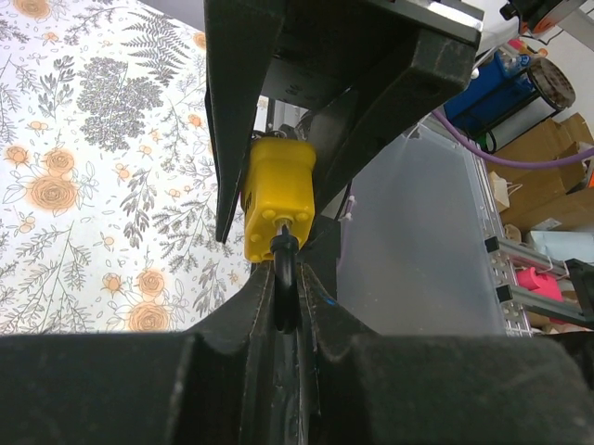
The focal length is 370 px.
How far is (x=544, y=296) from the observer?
2.428 feet

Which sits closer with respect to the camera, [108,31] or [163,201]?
[163,201]

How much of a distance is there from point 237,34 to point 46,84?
45.2cm

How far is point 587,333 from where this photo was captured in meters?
0.826

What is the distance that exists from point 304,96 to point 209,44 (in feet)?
0.248

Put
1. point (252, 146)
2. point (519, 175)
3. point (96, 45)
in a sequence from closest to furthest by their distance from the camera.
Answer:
point (252, 146) → point (96, 45) → point (519, 175)

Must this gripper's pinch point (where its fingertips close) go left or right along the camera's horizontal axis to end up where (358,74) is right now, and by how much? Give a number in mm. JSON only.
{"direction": "right", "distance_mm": 28}

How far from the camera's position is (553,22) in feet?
1.143

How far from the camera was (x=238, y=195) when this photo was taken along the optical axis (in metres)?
0.165

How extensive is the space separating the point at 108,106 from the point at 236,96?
0.416 metres

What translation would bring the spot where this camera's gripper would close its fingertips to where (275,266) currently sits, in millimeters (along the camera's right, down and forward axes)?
(-4, -4, -20)

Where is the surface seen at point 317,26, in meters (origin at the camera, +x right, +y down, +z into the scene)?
(0.009, -0.063, 0.115)

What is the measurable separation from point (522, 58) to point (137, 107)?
98.88 inches

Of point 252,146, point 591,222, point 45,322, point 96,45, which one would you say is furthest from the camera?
point 591,222

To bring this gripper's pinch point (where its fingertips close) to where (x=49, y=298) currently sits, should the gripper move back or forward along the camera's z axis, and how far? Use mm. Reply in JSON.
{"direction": "forward", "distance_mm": 196}

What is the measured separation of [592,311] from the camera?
30.82 inches

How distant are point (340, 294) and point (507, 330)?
38.3cm

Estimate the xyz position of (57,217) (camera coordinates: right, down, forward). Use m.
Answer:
(-0.244, -0.009, 0.379)

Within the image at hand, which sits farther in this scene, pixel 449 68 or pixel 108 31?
pixel 108 31

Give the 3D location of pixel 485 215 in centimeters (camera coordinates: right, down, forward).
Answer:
(44.1, -2.3, 81.2)

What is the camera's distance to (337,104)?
0.160m

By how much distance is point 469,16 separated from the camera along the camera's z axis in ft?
0.359

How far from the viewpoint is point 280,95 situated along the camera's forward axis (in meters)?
0.181

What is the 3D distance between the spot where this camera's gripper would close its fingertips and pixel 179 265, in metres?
0.300

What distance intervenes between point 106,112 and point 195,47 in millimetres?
210

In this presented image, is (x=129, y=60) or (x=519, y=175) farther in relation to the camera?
(x=519, y=175)

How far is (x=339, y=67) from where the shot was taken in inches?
5.39
